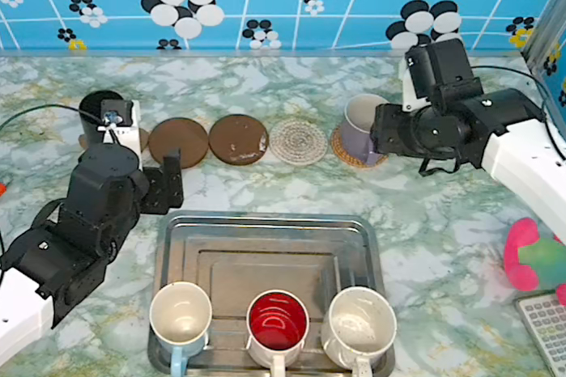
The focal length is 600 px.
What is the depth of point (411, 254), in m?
0.950
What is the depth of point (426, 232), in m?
0.975
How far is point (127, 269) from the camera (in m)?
0.939
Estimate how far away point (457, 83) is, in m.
0.663
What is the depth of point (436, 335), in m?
0.871
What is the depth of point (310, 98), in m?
1.158
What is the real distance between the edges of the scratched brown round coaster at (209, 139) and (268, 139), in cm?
10.7
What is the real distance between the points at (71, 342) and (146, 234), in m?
0.198
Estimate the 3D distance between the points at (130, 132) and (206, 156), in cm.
39.4
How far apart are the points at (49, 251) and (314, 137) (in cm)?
62.6
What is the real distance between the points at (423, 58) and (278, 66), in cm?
53.8
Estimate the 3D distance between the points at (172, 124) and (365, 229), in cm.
39.2
